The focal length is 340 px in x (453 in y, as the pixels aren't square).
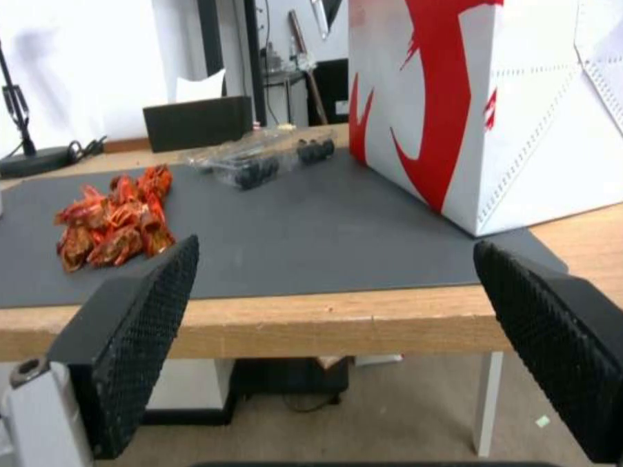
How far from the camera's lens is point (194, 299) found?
252 millimetres

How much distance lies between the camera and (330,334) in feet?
0.720

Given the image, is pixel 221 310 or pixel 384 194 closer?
pixel 221 310

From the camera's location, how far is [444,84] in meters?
0.279

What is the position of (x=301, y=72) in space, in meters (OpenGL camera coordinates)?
(-0.077, 0.848, -2.353)

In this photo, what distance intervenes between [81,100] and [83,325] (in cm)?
101.3

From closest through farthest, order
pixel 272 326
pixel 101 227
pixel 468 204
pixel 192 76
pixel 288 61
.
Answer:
pixel 272 326 < pixel 468 204 < pixel 101 227 < pixel 192 76 < pixel 288 61

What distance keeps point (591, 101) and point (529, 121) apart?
6.4 cm

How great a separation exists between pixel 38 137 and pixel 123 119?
0.892ft

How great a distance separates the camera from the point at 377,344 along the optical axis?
219 mm

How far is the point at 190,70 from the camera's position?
3.259 ft

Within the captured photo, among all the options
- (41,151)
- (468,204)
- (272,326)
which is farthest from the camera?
(41,151)

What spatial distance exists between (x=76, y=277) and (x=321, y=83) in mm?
2640

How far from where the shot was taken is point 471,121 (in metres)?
0.260

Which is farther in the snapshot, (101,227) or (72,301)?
(101,227)

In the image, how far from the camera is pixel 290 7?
8.393 feet

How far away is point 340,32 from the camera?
2607mm

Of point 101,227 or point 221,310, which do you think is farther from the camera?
point 101,227

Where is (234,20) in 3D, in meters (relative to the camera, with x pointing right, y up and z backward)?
(-0.272, 0.561, -1.164)

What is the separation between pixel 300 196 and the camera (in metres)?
0.409

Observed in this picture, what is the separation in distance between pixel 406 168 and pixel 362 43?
139mm

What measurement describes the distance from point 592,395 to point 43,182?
2.597 ft

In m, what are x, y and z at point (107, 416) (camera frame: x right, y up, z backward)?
(-0.044, -0.030, -0.071)
